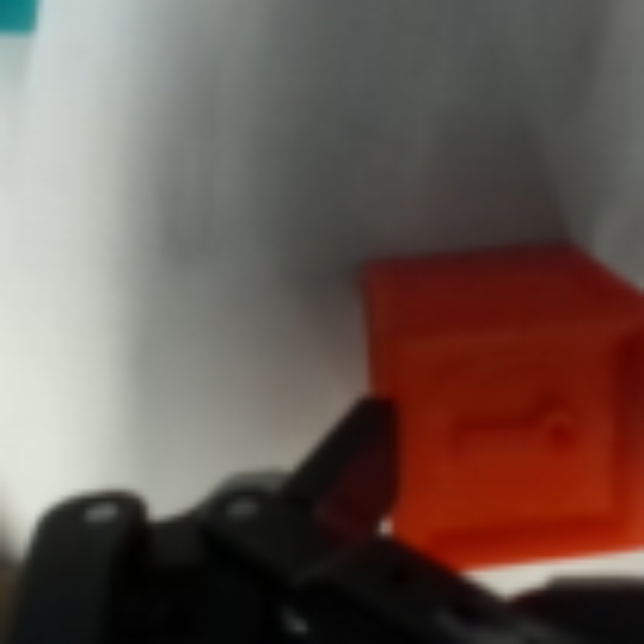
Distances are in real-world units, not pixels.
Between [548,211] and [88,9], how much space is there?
0.117 m

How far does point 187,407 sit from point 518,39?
12.6 cm

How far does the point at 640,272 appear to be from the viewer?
190 millimetres

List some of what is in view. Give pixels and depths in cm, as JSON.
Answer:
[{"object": "small bright red-orange plastic cube", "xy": [512, 407], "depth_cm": 14.7}]

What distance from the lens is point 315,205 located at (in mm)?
185

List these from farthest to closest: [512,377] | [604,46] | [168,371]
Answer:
[168,371]
[604,46]
[512,377]

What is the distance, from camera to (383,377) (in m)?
0.148

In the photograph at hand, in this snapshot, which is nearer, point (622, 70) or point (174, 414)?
point (622, 70)

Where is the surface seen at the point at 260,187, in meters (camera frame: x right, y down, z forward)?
(-0.014, -0.033, 0.184)

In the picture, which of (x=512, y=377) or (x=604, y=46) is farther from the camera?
(x=604, y=46)

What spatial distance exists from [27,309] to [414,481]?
0.105 meters

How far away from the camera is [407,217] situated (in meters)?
0.186

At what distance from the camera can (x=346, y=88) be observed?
0.175 m

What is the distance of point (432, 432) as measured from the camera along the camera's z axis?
149mm

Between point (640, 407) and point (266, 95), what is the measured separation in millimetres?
110

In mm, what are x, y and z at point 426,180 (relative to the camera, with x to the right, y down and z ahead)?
(26, -35, 182)

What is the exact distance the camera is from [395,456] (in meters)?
0.145

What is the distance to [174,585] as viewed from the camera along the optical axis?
0.104 metres
